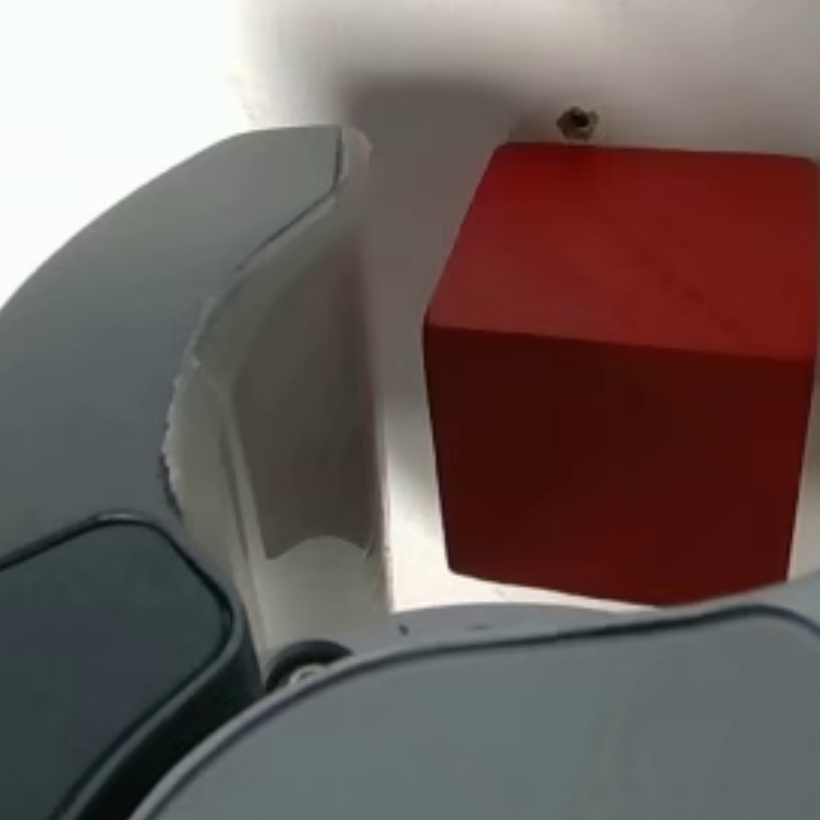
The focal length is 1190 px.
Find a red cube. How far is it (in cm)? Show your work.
Location: (621, 325)
Edges: (429, 367), (813, 384)
Span in pixels = √((813 - 429)² + (384 - 367)²) = 384 px
Actual span ≈ 4.0 cm
Distance = focal length · actual span / span in pixels = 1190 · 4.0 / 384 = 12.4 cm
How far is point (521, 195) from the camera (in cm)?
14.7
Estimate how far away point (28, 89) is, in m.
0.179
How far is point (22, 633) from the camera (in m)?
0.068
